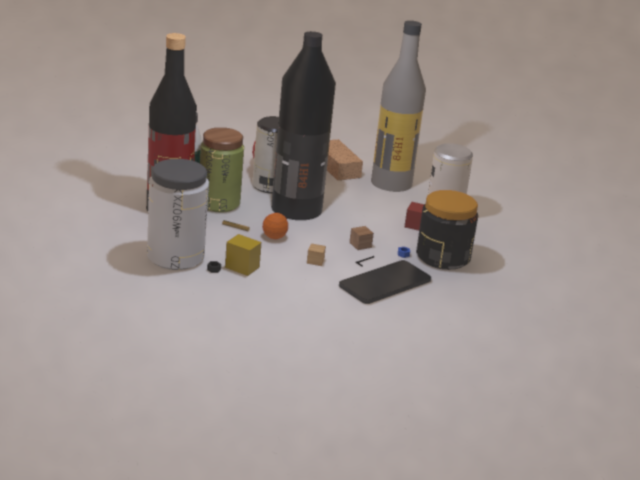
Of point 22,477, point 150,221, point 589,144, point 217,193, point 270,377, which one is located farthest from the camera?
point 589,144

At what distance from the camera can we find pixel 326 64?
1.932 m

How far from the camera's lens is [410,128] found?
2.104 metres

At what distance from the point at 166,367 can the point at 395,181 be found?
698 millimetres

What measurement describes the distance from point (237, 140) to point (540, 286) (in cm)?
54.3

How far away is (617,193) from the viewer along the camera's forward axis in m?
2.243

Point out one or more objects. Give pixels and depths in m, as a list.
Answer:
- jar [223,167]: 1.976 m

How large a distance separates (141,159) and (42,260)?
408 mm

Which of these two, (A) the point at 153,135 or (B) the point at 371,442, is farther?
(A) the point at 153,135

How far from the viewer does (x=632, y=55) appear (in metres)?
2.994

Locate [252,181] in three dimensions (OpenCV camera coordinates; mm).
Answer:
(-119, -103, 2120)

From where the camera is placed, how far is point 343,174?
2.175 metres

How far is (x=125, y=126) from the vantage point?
2304 millimetres

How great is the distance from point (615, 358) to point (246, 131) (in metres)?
0.915

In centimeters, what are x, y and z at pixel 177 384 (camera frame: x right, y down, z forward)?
(-18.6, 18.9, 157.2)

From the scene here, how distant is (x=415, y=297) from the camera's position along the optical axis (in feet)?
6.006

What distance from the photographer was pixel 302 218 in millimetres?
2021

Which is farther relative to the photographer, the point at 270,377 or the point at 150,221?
the point at 150,221
